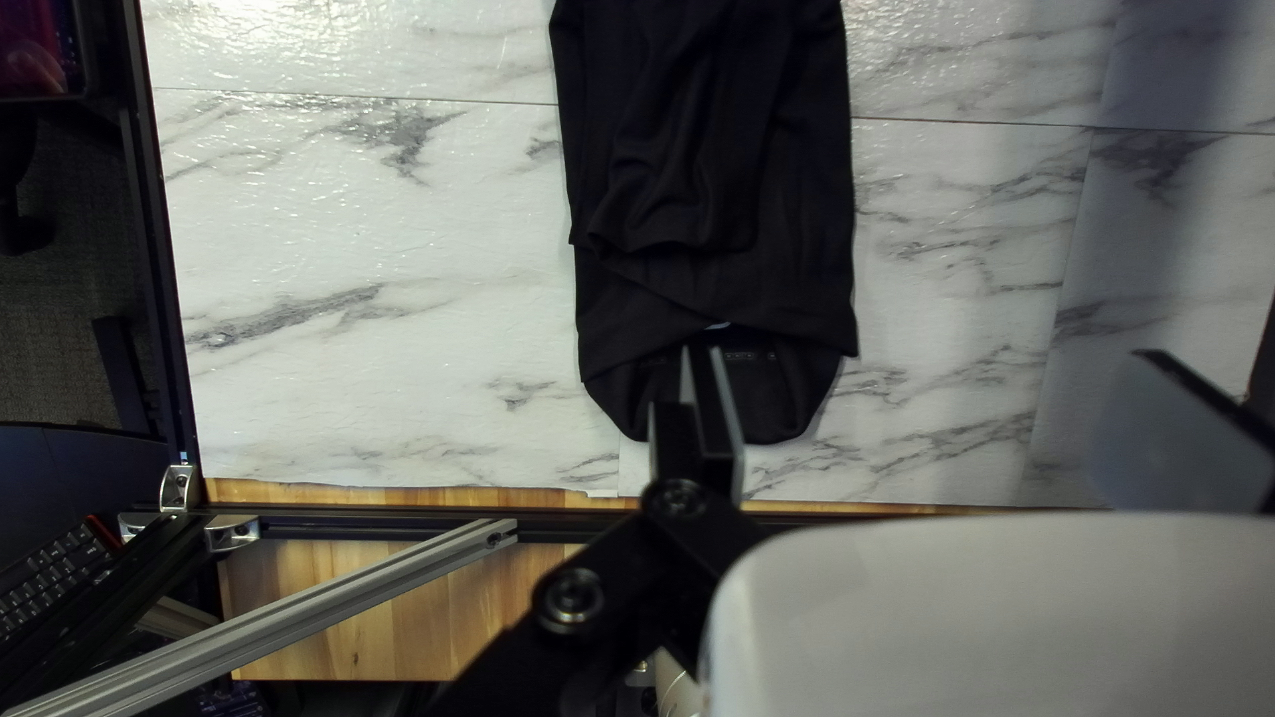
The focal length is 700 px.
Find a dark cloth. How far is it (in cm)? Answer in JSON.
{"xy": [701, 80], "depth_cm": 41.4}
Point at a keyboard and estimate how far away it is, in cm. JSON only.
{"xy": [55, 568], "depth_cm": 70.5}
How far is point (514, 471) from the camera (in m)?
0.520
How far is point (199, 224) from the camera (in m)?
0.466
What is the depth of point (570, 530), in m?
0.526
